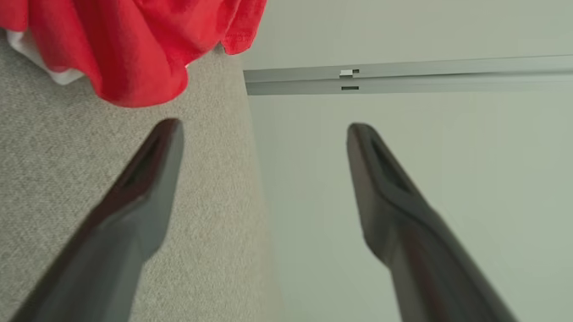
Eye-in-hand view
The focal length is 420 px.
range offset pixel (510, 92) behind pixel (404, 294):
657 mm
range offset pixel (283, 46) behind pixel (152, 173):
639 mm
proximity winner pixel (284, 135) vs pixel (375, 31):
pixel (375, 31)
pixel (510, 92) / pixel (152, 173) distance:
781 mm
camera depth of pixel (488, 108):
763 mm
